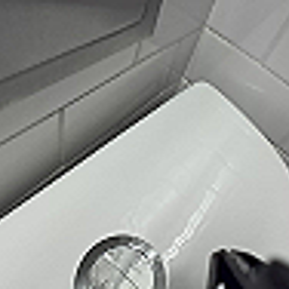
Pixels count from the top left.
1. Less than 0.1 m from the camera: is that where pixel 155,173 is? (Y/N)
N
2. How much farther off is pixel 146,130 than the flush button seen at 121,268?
0.088 m
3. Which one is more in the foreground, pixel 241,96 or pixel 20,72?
pixel 20,72
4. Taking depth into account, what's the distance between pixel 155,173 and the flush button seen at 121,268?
0.090 m
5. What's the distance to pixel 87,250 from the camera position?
0.207 m
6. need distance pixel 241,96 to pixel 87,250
0.267 m
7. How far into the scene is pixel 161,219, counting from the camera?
0.231 m
